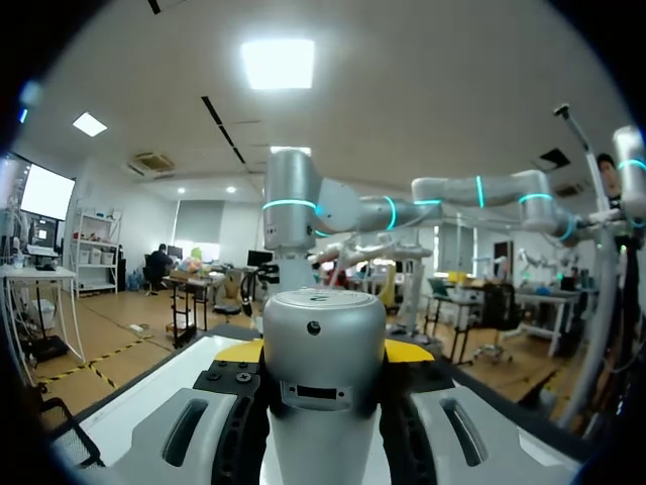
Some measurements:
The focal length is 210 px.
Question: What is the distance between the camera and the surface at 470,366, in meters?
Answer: roughly 1.666 m

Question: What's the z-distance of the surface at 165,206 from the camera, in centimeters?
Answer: roughly 416.3 cm

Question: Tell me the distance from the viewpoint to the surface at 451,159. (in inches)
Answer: roughly 103.0 in

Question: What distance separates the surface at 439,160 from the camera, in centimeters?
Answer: roughly 272.9 cm

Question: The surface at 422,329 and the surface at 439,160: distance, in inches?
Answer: roughly 100.0 in

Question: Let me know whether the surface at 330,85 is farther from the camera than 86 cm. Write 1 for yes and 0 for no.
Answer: 1

